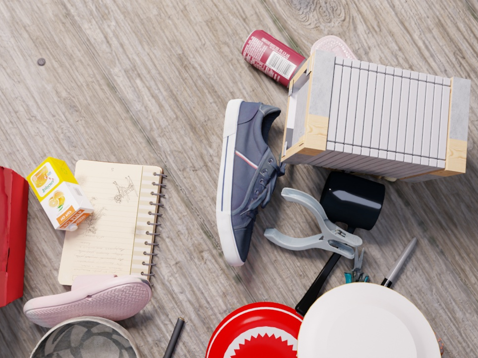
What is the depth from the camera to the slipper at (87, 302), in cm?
76.6
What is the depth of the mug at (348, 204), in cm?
80.1
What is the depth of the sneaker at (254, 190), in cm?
79.1
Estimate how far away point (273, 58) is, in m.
0.81
